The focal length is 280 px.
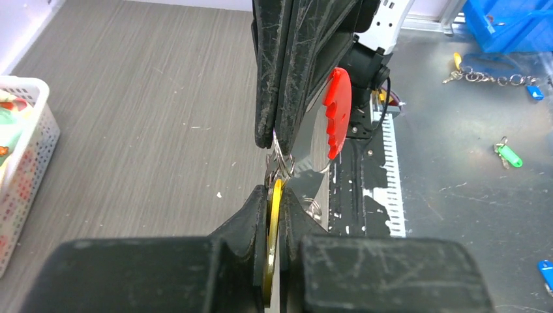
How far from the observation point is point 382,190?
503mm

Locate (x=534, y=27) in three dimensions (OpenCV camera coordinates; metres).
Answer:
(0.568, -0.287, 0.615)

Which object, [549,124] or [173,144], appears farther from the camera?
[549,124]

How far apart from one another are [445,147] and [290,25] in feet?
1.828

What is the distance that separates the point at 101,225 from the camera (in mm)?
461

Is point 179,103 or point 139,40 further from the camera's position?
point 139,40

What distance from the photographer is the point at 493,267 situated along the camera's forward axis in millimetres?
442

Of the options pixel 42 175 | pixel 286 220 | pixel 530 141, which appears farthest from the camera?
pixel 530 141

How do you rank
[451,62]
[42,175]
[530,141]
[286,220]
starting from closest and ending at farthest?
[286,220] < [42,175] < [530,141] < [451,62]

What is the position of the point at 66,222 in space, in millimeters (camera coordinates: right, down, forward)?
(-348, 106, 463)

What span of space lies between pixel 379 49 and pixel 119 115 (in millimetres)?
505

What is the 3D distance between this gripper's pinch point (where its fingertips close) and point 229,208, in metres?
0.347

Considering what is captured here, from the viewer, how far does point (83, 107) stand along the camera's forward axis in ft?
1.889

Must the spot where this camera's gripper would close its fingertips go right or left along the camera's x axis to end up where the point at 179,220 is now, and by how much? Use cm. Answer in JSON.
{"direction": "left", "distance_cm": 15.9}

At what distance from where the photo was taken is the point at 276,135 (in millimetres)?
110

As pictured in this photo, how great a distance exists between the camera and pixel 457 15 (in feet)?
2.341

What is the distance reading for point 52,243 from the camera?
0.446 metres

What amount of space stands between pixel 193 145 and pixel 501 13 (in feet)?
2.781

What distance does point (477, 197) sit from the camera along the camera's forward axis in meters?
0.499

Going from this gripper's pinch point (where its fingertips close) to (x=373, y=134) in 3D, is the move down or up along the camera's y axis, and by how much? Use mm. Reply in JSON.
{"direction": "up", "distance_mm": 66}

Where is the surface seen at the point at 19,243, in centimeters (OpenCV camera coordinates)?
(-40.9, 13.6, 44.5)

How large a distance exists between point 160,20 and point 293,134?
75.9 centimetres

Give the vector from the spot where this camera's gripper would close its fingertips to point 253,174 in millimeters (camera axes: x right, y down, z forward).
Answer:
(-39, 11, 363)

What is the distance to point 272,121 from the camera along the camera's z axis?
10.8 centimetres

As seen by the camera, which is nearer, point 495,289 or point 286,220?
point 286,220

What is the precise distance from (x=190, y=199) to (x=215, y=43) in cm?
39.8

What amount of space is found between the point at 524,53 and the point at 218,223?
0.817m
